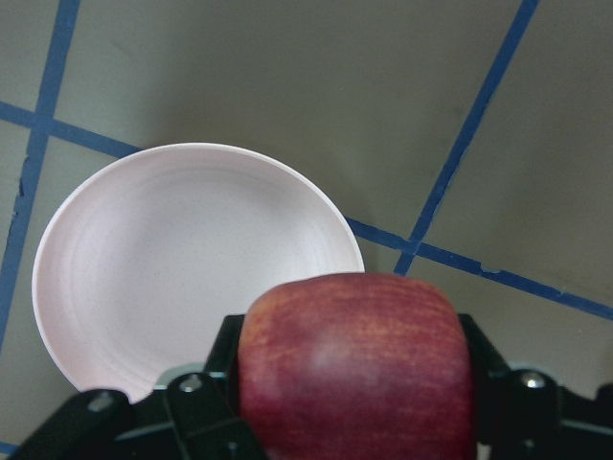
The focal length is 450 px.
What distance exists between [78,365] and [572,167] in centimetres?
34.8

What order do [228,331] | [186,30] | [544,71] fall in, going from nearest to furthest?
[228,331] → [186,30] → [544,71]

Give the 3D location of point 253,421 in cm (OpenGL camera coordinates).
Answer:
(-1.6, -5.1, -12.0)

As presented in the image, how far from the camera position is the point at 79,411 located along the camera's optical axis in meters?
0.10

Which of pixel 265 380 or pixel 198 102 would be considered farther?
pixel 198 102

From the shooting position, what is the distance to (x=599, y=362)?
0.36 m

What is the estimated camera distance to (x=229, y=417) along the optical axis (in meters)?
0.09

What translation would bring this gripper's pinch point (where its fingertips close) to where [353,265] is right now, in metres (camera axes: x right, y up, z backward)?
(0.013, 0.015, -0.118)

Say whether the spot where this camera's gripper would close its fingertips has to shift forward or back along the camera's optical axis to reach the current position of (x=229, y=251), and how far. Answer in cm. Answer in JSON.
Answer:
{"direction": "forward", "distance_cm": 12.9}

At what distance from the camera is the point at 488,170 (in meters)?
0.30

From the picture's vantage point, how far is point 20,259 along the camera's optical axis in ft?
0.92

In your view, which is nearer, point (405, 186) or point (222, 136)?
point (222, 136)

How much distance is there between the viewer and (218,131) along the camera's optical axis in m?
0.27

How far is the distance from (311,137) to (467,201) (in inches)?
4.50

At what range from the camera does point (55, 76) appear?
0.815 feet

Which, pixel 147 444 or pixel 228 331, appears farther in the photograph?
pixel 228 331

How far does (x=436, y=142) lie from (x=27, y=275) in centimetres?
27.3

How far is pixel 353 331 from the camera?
12.1cm

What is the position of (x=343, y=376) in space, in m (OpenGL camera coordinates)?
(0.008, -0.038, -0.117)

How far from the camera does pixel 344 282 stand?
0.14m

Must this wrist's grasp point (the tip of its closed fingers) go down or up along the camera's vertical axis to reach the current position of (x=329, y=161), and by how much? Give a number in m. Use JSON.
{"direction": "up", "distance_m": 0.081}

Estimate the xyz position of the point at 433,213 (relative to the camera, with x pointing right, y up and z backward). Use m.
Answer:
(0.080, 0.010, -0.301)

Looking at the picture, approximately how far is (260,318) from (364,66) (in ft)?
0.61

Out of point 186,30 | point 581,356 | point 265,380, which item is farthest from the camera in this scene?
point 581,356

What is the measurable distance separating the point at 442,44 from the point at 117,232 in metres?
0.23

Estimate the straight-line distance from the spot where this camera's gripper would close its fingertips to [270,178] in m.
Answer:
0.13
